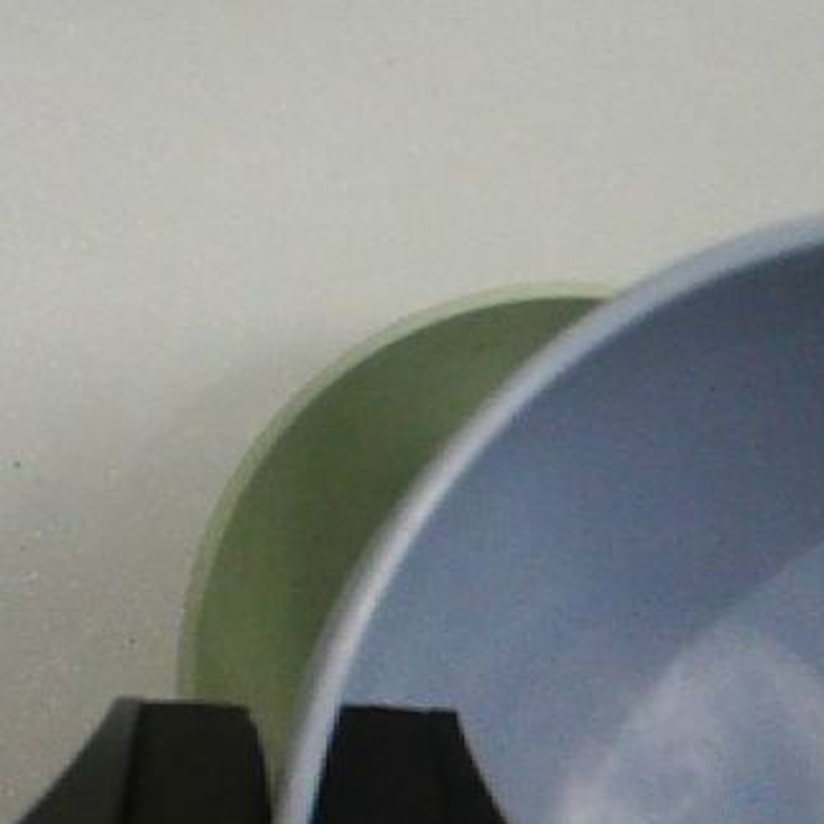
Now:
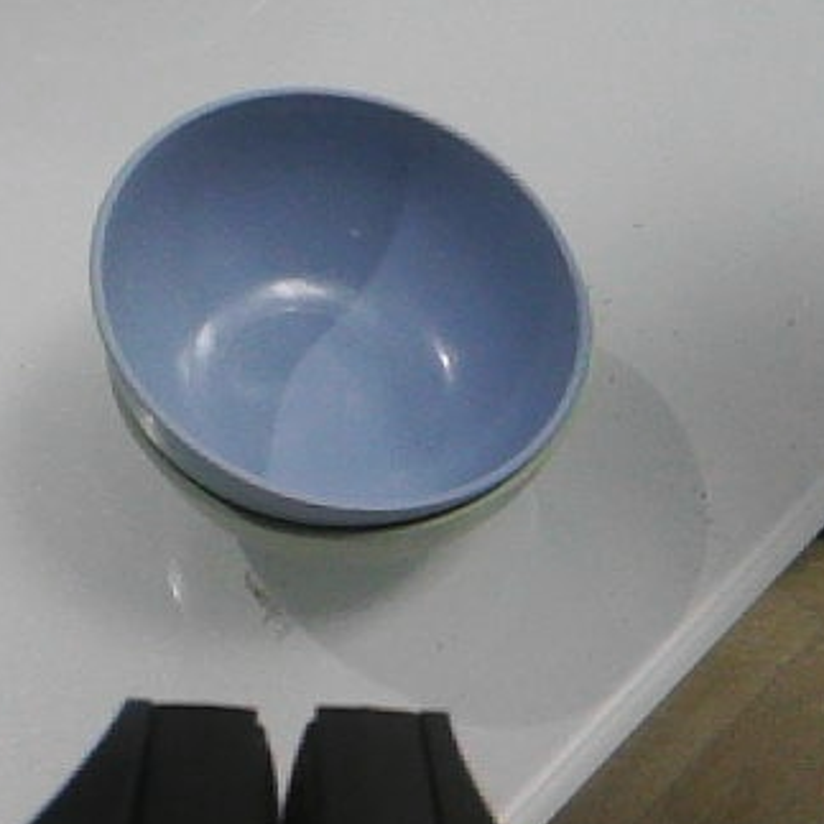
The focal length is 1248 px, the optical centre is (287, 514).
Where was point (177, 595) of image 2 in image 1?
out of view
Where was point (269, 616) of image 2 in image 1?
out of view
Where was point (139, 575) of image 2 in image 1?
out of view
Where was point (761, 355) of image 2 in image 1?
out of view
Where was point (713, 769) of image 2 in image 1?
hidden
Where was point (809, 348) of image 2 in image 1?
out of view
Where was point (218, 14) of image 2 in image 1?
out of view
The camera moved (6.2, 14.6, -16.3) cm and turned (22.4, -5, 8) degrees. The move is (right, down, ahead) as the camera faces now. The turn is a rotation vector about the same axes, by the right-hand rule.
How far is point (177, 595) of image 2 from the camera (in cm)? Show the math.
Same point in image 1: out of view, so can't triangulate
Estimated depth ≈ 36.8 cm
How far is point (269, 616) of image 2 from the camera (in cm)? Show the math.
Same point in image 1: out of view, so can't triangulate
Estimated depth ≈ 36.3 cm
